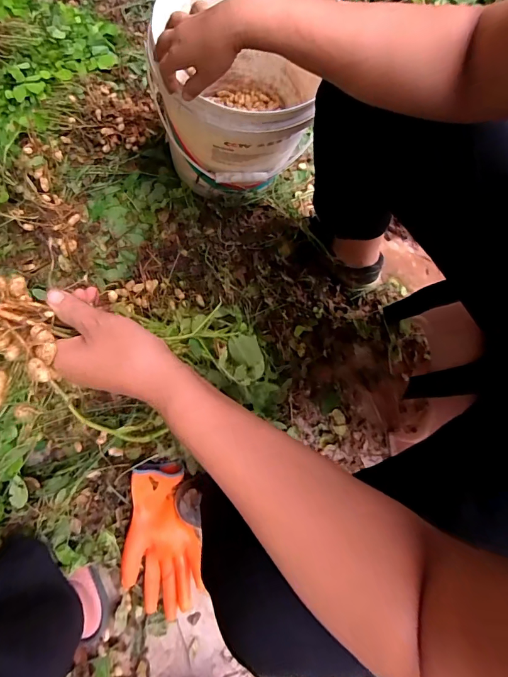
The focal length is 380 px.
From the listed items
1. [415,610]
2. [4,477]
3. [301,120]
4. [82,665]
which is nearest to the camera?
[415,610]

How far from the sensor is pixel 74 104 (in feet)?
2.223

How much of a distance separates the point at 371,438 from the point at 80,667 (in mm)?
636

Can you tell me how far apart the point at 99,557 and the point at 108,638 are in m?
0.150

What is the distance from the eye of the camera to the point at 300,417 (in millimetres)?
825

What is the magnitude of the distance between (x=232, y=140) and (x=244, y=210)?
0.242 meters

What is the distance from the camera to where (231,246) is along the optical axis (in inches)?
31.31

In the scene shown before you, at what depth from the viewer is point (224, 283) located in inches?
30.96

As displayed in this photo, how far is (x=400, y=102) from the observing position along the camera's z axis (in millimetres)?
345

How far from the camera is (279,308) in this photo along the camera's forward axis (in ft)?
2.605

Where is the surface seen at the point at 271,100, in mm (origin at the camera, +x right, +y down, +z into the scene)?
(39, -537, 762)

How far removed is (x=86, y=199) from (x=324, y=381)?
0.625 m

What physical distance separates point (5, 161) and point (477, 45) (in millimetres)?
747

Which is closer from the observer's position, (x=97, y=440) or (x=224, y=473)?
(x=224, y=473)

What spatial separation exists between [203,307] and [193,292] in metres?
0.039

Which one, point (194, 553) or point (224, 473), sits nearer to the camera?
point (224, 473)

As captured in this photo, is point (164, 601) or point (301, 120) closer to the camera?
point (301, 120)

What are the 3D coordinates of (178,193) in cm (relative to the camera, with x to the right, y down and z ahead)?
(-17.3, -33.6, 79.3)

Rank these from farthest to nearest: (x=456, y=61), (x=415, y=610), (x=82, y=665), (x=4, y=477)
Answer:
(x=82, y=665), (x=4, y=477), (x=456, y=61), (x=415, y=610)

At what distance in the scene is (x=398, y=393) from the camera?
0.837 m

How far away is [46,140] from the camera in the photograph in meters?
0.630

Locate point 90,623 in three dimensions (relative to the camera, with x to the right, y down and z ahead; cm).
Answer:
(-28.7, 45.9, 74.1)

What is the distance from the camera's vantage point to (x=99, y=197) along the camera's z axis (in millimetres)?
750
